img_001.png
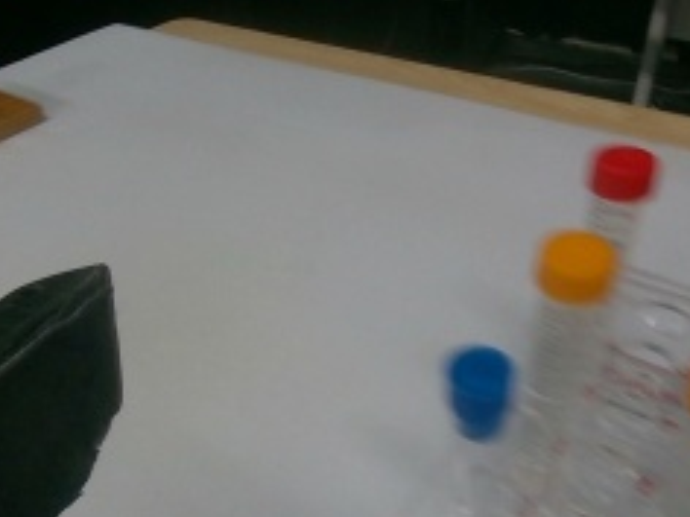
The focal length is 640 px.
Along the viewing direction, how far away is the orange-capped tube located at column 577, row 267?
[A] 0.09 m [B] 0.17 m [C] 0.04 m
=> B
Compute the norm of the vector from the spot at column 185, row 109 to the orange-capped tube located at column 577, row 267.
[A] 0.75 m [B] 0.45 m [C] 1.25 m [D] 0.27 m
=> B
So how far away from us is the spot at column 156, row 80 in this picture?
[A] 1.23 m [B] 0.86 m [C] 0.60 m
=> C
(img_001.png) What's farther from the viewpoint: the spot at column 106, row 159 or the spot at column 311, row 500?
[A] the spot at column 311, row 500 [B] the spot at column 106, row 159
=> B
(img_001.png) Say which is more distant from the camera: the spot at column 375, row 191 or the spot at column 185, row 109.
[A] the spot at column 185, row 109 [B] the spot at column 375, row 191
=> A
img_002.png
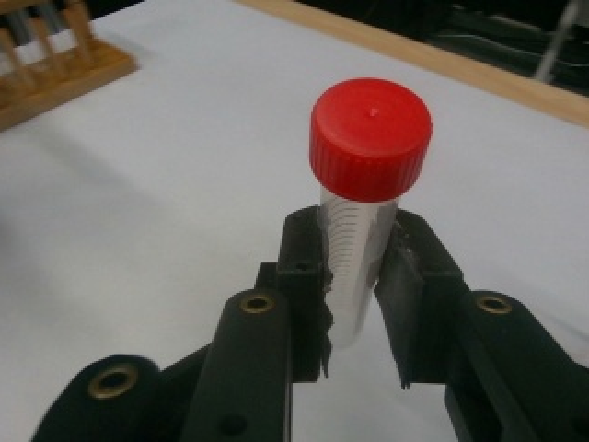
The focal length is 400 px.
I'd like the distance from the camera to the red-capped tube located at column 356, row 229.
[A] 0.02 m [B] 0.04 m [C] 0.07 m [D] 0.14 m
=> C
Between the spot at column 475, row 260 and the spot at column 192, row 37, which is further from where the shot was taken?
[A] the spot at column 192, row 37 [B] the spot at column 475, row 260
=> A
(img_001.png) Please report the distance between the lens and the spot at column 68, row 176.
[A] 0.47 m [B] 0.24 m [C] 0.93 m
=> A
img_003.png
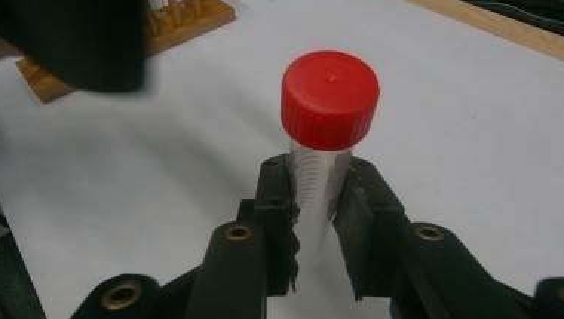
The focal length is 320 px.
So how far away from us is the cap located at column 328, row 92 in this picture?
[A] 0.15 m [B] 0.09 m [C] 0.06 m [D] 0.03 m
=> C
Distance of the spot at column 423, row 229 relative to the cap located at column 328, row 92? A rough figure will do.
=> 0.04 m
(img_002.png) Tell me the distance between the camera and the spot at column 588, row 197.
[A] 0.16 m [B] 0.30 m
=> B
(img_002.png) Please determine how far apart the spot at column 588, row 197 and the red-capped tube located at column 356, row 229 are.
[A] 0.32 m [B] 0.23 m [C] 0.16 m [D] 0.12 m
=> A
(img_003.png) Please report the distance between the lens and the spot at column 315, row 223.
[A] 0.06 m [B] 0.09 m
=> B
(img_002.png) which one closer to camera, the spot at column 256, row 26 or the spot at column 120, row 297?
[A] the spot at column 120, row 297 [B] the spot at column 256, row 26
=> A
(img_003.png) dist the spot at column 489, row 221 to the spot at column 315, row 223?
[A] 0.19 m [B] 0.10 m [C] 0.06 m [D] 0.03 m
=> A
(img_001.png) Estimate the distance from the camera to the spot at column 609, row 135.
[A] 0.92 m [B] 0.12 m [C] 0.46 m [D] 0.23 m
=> C
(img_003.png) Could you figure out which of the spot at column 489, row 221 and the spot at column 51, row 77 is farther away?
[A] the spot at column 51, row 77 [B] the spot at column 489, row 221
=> A
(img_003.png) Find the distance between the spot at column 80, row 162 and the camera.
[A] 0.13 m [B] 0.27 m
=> B
